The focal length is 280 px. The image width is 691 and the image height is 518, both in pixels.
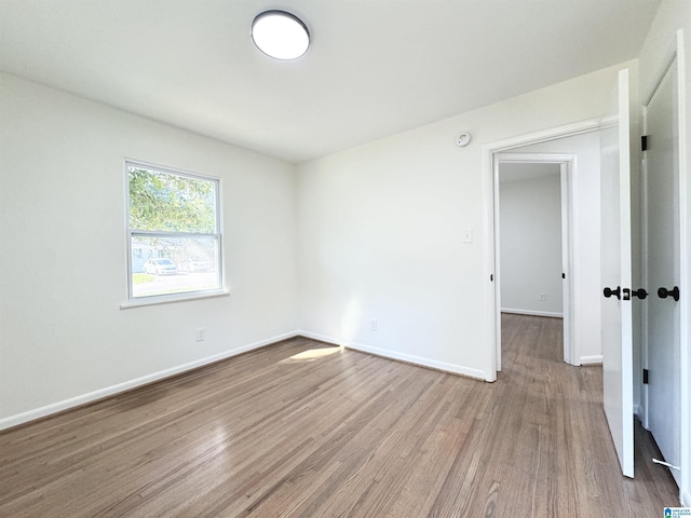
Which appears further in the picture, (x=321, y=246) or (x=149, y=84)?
(x=321, y=246)

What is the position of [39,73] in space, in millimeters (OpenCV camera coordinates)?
(-2127, -1286, 1951)

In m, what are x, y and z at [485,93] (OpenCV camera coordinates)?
(1.13, -1.34, 2.27)

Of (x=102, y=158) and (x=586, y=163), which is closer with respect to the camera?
(x=102, y=158)

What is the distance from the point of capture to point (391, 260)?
3146 mm

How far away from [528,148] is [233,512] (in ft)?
12.6

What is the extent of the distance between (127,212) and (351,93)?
87.0 inches

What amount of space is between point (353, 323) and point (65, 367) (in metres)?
2.65

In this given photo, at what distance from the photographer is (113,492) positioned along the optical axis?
143 centimetres

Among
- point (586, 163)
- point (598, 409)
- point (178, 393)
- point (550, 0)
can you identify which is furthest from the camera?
point (586, 163)

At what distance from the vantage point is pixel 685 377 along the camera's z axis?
1.21m

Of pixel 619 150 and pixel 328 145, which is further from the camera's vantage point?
pixel 328 145

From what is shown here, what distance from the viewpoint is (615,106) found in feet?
4.99

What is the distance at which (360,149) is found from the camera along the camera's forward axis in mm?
3354

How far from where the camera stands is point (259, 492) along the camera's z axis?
141 centimetres

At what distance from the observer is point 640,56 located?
1.83 m

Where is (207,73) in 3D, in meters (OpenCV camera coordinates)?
(-0.96, -1.30, 1.97)

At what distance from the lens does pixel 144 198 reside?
104 inches

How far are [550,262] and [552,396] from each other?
3641 millimetres

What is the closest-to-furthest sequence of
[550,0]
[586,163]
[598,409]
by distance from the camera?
1. [550,0]
2. [598,409]
3. [586,163]

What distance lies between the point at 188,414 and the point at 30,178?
208 cm

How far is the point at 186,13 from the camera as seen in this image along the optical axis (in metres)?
1.47

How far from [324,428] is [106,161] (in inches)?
110
